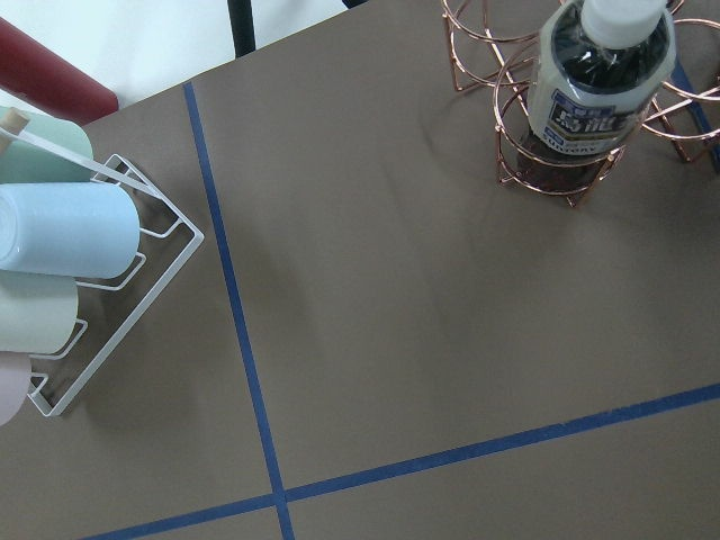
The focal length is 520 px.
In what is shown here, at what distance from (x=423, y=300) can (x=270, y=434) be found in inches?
6.74

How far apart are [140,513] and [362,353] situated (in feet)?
0.81

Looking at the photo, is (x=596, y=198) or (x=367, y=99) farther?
(x=367, y=99)

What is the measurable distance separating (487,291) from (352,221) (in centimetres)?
12.8

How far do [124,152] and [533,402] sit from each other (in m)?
0.44

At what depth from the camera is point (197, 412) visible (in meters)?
0.46

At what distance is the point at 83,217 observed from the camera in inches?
14.42

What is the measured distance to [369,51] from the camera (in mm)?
468

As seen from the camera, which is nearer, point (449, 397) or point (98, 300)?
point (449, 397)

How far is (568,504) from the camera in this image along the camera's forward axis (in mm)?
378

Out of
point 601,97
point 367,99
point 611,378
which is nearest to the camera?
point 601,97

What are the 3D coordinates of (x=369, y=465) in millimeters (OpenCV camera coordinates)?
(7, 153, 418)

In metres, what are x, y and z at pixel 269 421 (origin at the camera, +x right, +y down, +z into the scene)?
(-0.077, 0.126, 0.444)

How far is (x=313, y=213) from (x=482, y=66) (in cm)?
18.8

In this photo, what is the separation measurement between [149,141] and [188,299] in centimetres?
16.6

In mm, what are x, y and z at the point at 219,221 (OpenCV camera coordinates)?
(-130, -48, 483)

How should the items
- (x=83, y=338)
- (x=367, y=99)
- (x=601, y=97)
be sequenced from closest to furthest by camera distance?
(x=601, y=97)
(x=367, y=99)
(x=83, y=338)

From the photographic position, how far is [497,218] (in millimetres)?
419

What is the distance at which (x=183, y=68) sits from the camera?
636 mm

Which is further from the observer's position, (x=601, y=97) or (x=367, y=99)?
(x=367, y=99)

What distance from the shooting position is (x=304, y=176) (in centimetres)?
46.7

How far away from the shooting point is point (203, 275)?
479mm

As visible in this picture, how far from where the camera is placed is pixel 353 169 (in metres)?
0.46
